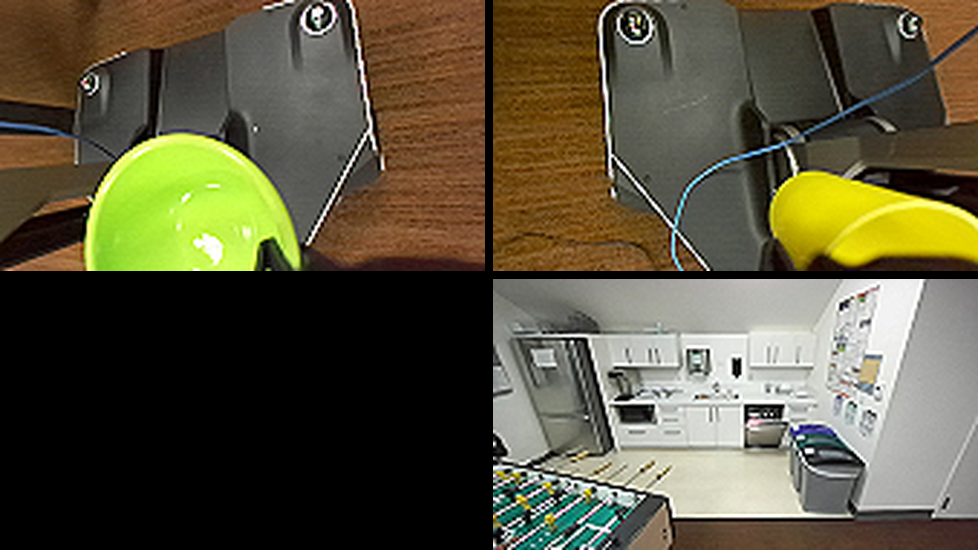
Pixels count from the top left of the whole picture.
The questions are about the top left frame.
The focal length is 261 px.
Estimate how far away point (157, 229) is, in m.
0.16
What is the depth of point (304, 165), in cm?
40.8
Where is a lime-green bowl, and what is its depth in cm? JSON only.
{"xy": [183, 208], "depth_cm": 16.9}
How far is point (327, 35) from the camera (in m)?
0.42
